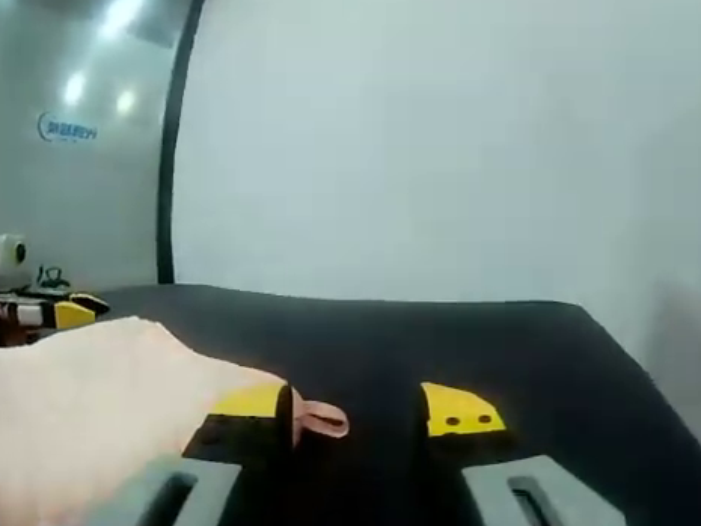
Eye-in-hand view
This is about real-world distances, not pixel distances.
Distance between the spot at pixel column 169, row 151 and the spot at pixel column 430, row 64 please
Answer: 100.8 centimetres.
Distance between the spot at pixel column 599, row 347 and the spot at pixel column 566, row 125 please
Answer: 45.4 centimetres.
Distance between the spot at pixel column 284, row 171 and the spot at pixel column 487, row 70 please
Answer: 56.4 centimetres.
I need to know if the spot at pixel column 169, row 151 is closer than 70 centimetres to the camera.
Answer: No.
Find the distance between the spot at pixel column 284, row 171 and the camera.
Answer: 80.8 centimetres.
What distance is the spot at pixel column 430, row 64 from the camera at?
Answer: 60.2 centimetres.
